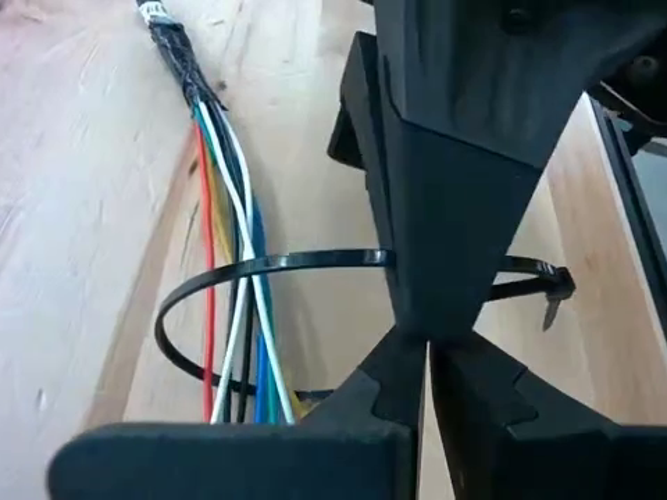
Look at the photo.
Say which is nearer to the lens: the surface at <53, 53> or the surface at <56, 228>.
the surface at <56, 228>
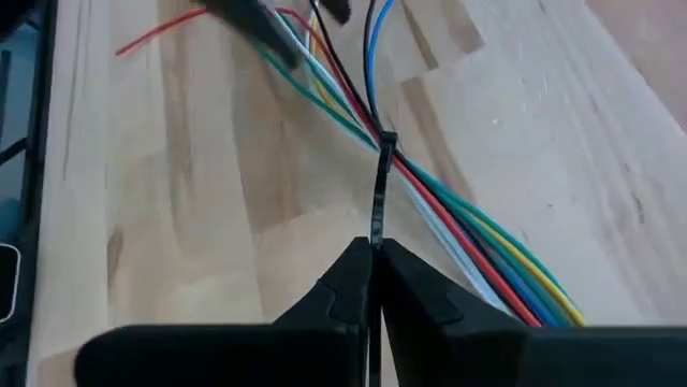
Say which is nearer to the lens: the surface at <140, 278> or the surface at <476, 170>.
the surface at <476, 170>
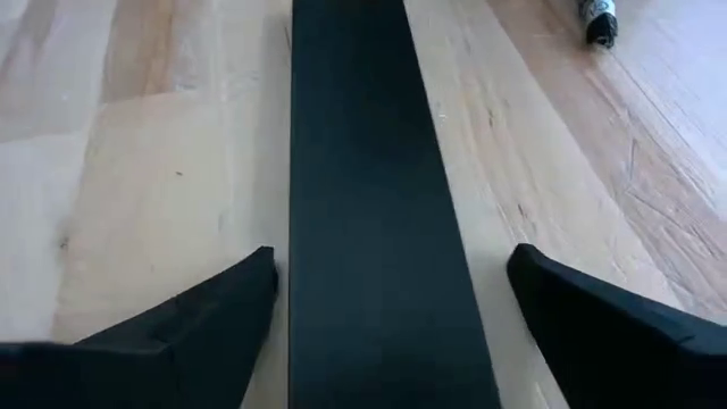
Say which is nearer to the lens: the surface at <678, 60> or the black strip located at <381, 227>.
the black strip located at <381, 227>
